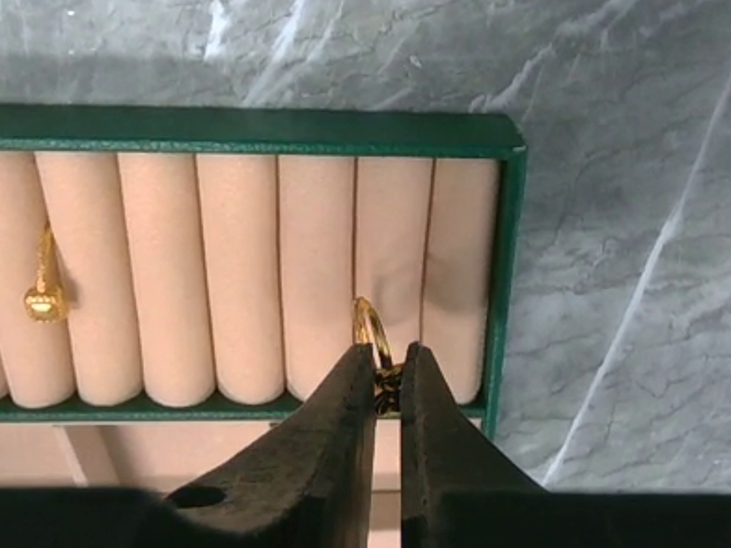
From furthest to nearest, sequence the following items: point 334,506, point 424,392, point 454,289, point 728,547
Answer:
point 454,289 > point 424,392 > point 334,506 > point 728,547

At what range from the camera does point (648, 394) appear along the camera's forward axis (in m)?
0.201

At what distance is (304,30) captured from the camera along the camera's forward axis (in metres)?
0.158

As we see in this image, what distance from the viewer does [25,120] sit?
15.6 cm

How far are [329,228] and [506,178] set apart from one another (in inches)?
1.52

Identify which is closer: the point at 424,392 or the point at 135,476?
the point at 424,392

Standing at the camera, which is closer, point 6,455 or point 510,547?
point 510,547

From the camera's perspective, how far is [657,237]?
0.588ft

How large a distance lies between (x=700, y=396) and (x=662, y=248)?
50 millimetres

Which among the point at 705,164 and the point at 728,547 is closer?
the point at 728,547

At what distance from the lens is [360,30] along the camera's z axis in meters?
0.158

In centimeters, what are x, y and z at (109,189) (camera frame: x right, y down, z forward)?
(-5.2, -1.7, 15.4)

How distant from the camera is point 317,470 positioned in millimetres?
85

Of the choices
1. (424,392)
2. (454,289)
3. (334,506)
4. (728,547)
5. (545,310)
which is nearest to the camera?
(728,547)

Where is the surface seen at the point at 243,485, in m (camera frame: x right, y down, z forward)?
(-0.013, 0.023, 0.080)

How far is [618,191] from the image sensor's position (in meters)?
0.174

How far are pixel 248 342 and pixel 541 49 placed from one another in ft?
0.304

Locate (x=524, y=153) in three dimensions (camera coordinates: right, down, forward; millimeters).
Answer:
(32, -24, 146)

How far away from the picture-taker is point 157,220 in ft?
0.513

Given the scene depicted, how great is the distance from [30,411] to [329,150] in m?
0.095

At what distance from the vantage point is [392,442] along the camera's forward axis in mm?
94

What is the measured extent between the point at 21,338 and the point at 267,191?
66 millimetres
